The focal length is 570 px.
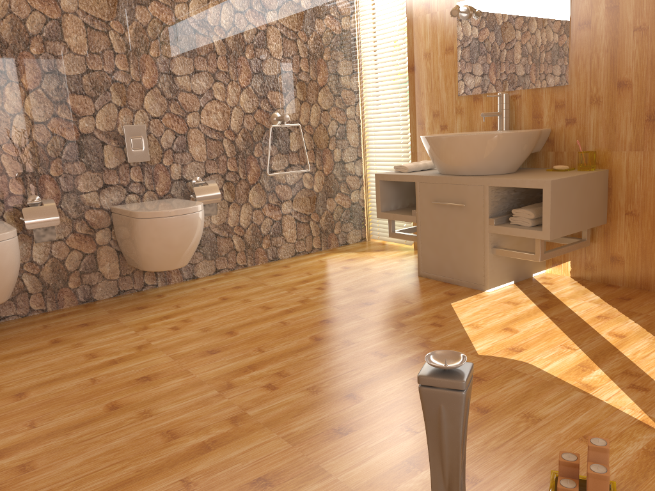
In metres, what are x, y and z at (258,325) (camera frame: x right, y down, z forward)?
(-0.31, 0.36, 2.57)

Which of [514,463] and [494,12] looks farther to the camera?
[494,12]

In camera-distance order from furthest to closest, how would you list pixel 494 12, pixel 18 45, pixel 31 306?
1. pixel 494 12
2. pixel 31 306
3. pixel 18 45

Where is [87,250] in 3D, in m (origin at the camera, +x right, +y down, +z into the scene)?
(-1.28, 0.03, 3.03)

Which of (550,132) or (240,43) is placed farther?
(240,43)

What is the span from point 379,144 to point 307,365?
2250 millimetres

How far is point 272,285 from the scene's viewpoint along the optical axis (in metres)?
3.21

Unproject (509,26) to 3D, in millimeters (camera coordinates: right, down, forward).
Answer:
(971, -1169, 3027)

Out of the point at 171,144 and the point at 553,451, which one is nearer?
the point at 553,451

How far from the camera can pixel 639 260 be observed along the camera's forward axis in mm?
2701

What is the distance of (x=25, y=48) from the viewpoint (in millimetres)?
2740

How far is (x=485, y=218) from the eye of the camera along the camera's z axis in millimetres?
2765

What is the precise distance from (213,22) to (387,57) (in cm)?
116

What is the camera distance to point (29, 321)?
2.83 meters

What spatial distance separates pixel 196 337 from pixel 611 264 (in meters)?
2.03

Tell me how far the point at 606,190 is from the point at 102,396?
2411mm

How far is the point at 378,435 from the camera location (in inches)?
62.8

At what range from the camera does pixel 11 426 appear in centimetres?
178

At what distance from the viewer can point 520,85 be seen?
3036mm

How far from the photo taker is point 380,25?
3.99 metres

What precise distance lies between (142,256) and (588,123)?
91.2 inches

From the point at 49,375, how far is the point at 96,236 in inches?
41.7

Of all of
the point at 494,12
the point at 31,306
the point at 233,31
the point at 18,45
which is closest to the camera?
the point at 18,45
